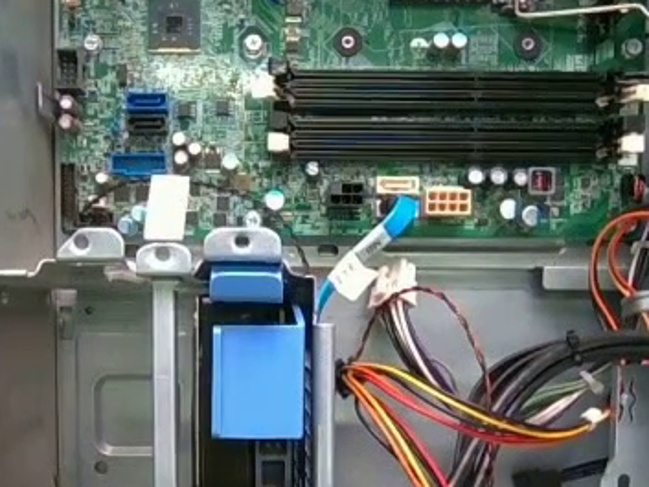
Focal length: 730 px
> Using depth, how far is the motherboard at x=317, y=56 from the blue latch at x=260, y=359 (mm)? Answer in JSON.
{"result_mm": 182}
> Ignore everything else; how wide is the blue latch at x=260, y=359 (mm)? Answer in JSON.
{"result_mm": 21}
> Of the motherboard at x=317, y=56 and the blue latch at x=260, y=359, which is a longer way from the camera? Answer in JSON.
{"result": "motherboard"}
